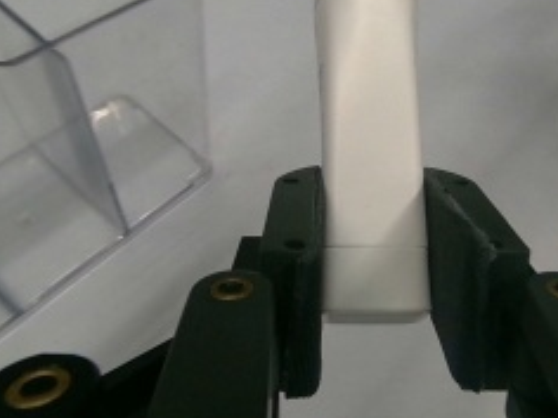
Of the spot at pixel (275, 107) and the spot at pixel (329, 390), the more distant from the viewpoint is the spot at pixel (275, 107).
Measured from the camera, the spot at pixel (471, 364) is 6.6 centimetres away.
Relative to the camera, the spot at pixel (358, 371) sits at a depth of 16.4 centimetres.
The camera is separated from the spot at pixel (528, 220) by 19.9 centimetres.
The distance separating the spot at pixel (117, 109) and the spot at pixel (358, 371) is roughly 10.7 centimetres.
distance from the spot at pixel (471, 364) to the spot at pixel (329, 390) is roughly 10.1 centimetres
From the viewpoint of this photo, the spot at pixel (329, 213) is 8.6 centimetres away.
